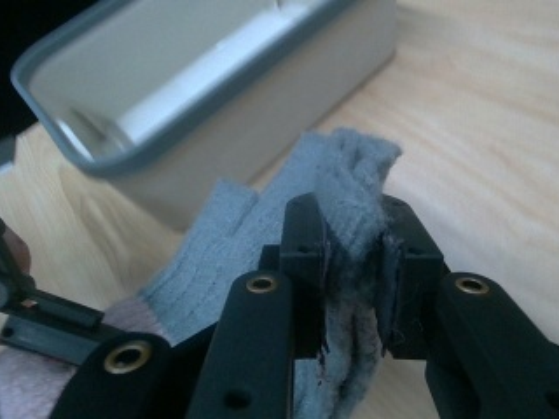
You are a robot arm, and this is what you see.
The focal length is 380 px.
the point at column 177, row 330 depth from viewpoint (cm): 13
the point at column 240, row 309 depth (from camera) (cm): 7
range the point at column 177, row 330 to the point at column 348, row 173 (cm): 8
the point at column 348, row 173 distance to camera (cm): 11
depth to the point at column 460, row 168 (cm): 24
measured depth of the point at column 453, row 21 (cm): 32
